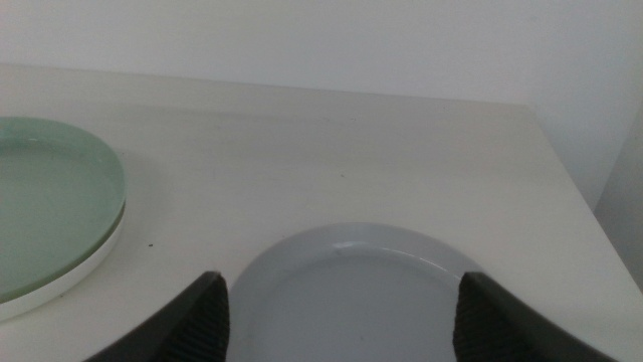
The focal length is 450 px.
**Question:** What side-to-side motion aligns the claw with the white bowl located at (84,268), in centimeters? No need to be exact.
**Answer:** For the white bowl located at (84,268): 17 centimeters to the left.

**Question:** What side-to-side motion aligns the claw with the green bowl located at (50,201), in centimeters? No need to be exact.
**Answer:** For the green bowl located at (50,201): 24 centimeters to the left.

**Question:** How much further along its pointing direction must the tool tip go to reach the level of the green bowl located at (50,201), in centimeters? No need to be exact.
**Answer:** Estimated 25 centimeters.

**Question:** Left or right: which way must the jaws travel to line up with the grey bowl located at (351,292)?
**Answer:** Right, no doubt.

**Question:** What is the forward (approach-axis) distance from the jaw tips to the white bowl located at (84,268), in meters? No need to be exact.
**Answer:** Looks like 0.17 meters.

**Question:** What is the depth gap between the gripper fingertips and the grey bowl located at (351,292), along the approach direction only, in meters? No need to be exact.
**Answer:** I'd say 0.16 meters.

